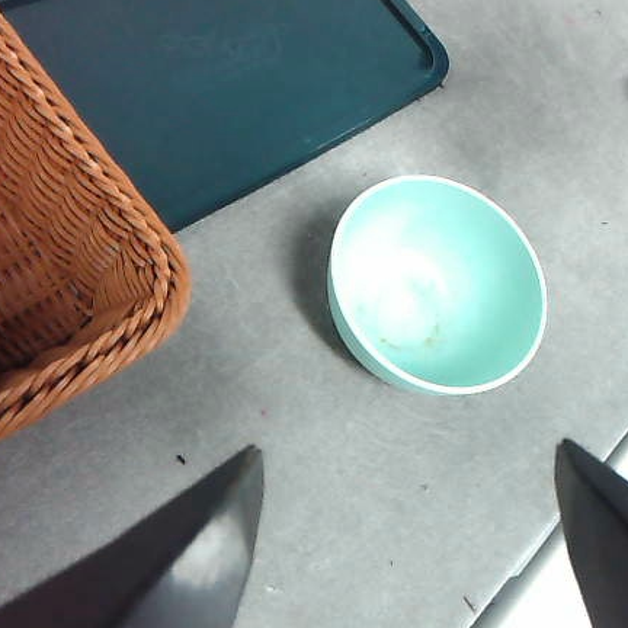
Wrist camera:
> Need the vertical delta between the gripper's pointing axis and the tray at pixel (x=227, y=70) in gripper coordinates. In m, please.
Up by 0.063 m.
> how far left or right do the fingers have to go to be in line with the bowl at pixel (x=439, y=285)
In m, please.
Right by 0.016 m.
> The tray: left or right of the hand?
Left.
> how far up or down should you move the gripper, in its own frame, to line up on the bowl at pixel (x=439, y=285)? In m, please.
Down by 0.060 m.
